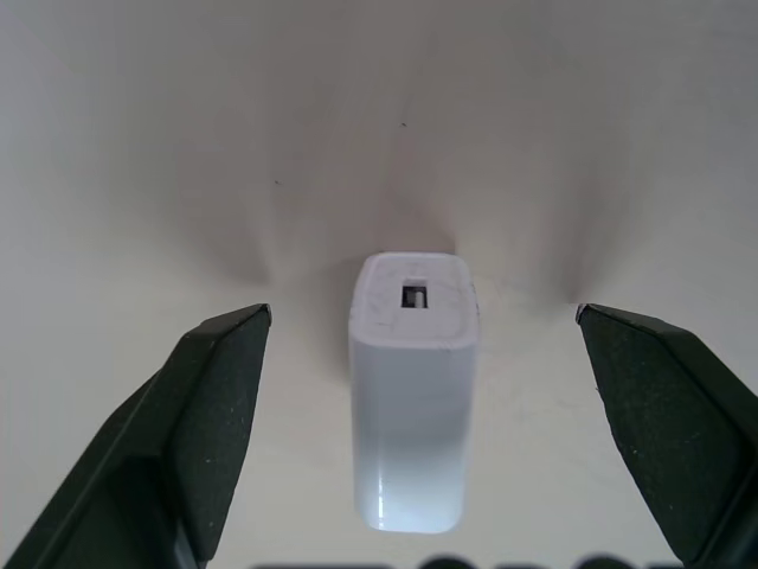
the white charger seen at (412, 391) span across:
2.2cm.
depth at the white charger seen at (412, 391):
8.2cm.
approx. length of the white charger seen at (412, 391):
5.8cm.
